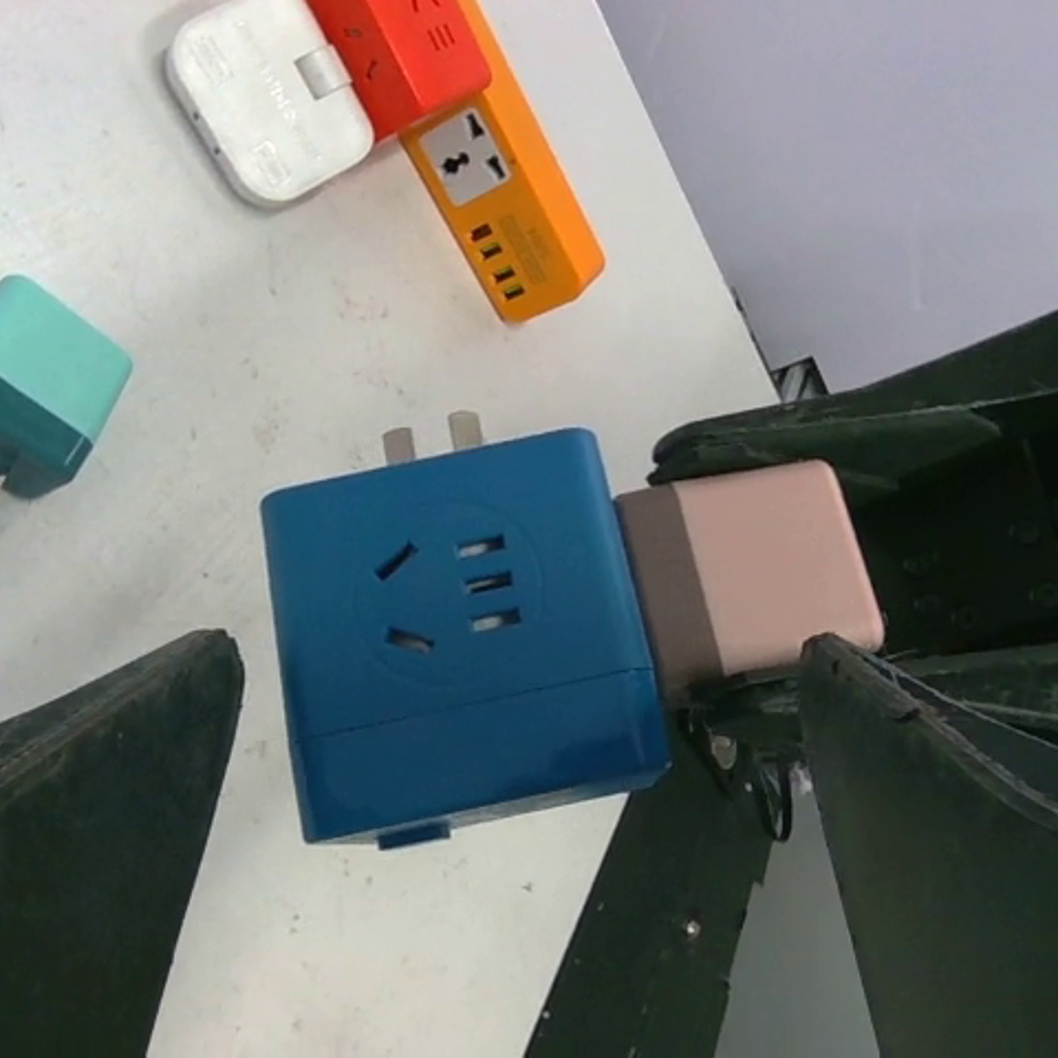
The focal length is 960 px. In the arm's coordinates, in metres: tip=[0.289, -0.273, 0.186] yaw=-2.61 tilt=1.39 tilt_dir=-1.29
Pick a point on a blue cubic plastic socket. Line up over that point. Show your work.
Blue cubic plastic socket: at (459, 627)
Spot straight below the gripper: (512, 649)
Error right in the image ≈ -0.003 m
Error up in the image ≈ 0.004 m
Image right, in the arm's axes = (cos(yaw), sin(yaw)) = (cos(-2.61), sin(-2.61)) = (-0.862, -0.507)
Image up, in the arm's axes = (-sin(yaw), cos(yaw)) = (0.507, -0.862)
Move = error right * image right + error up * image up = -0.003 * (-0.862, -0.507) + 0.004 * (0.507, -0.862) = (0.005, -0.002) m
New position = tip + move = (0.289, -0.273) + (0.005, -0.002) = (0.294, -0.275) m
Length of the move = sqrt(0.005^2 + (-0.002)^2) = 0.005 m
Lined up to begin with (within 0.02 m)? 0.005 < 0.02, so yes
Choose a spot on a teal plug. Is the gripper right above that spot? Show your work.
Teal plug: at (12, 402)
Spot straight below the gripper: (512, 649)
Error right in the image ≈ -0.025 m
Error up in the image ≈ 0.081 m
Image right, in the arm's axes = (cos(yaw), sin(yaw)) = (cos(-2.61), sin(-2.61)) = (-0.862, -0.507)
Image up, in the arm's axes = (-sin(yaw), cos(yaw)) = (0.507, -0.862)
Move = error right * image right + error up * image up = -0.025 * (-0.862, -0.507) + 0.081 * (0.507, -0.862) = (0.063, -0.057) m
New position = tip + move = (0.289, -0.273) + (0.063, -0.057) = (0.352, -0.330) m
Length of the move = sqrt(0.063^2 + (-0.057)^2) = 0.085 m
Lined up (within 0.02 m)? 0.085 >= 0.02, so no
